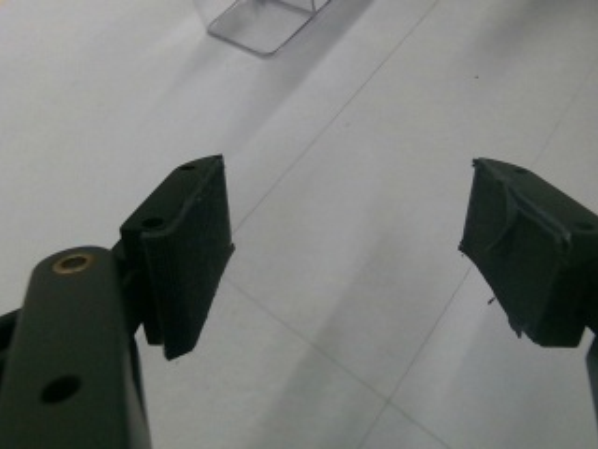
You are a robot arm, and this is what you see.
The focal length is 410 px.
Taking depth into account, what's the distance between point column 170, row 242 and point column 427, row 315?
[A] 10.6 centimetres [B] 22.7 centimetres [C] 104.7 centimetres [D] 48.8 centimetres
A
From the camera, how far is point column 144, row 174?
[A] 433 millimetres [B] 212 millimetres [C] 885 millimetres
B
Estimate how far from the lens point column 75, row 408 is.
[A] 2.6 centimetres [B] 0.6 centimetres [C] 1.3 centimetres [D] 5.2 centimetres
D
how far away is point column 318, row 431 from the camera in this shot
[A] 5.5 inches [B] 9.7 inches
A
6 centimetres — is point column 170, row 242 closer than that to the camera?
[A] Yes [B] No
B
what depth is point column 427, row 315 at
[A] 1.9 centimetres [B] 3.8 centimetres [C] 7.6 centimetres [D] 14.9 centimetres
D
